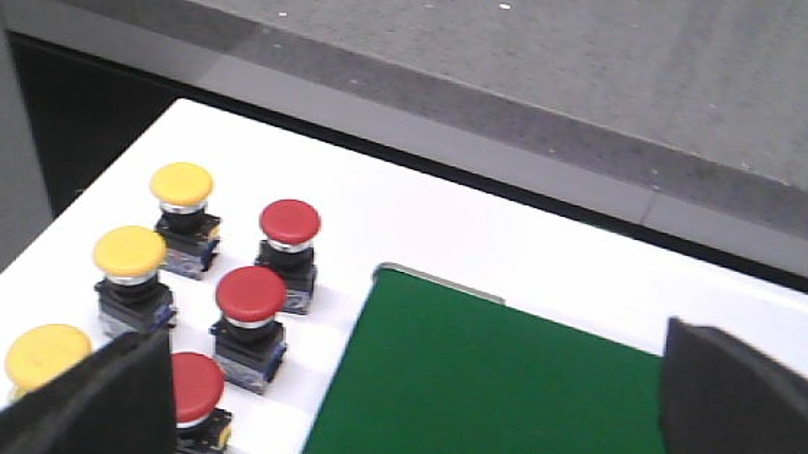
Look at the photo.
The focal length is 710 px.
How wide does the red button at pixel <289, 221> measure? A rough figure will do.
Somewhere near 4 centimetres.
Where along the depth axis is the red button at pixel <289, 221>, counting from the camera? A rough figure will do.
The camera is 44 centimetres from the red button at pixel <289, 221>.
Find the distance between the yellow mushroom-head button at pixel <48, 350> and the camera. A rough figure will do.
It's 35 centimetres away.
